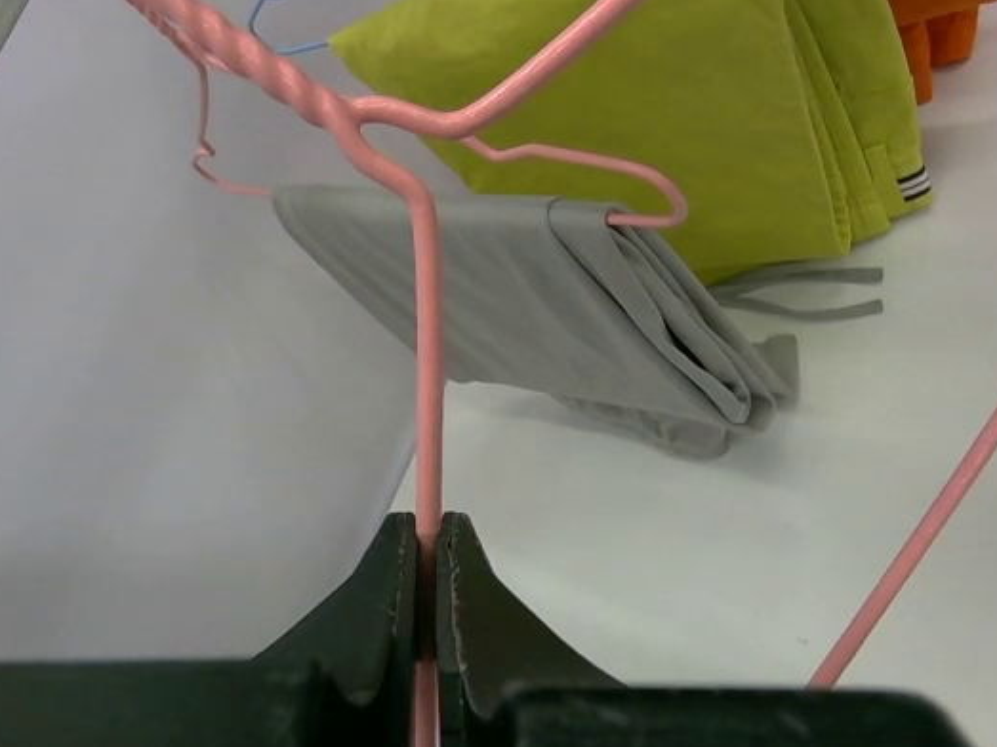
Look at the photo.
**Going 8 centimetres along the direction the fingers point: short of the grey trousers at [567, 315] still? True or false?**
true

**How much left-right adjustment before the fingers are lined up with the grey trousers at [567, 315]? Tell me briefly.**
That's 6.8 centimetres to the right.

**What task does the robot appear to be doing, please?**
It seems to be handling clothes hangers, holding a pink one in its gripper.

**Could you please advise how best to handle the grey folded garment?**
Support its folds gently and keep it level so that it doesn't slide off the pink wire.

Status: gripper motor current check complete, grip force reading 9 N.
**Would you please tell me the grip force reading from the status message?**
9 N

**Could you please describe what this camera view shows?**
A dark two-fingered gripper at the bottom of the view is closed around a pink wire hanger. Beyond it, a folded grey garment hangs on pink wire, with a yellow-green garment behind it and a bit of orange fabric at the top right. The surroundings are pale grey and white surfaces.

